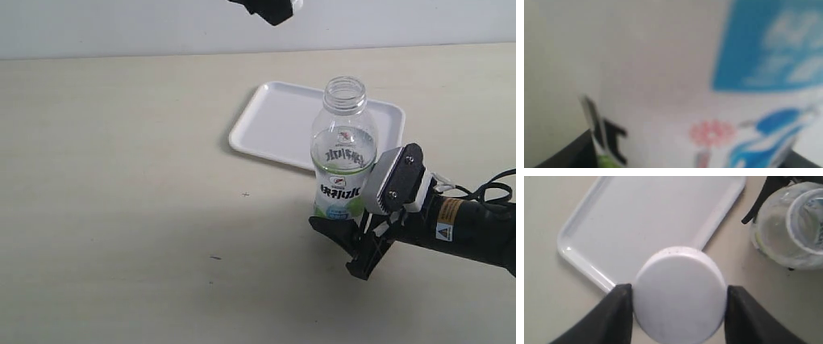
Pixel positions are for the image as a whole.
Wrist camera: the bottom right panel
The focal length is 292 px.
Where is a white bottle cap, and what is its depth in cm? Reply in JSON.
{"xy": [680, 297], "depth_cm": 10.9}
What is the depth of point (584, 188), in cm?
45.1
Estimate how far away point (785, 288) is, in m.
0.37
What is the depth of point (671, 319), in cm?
8.8
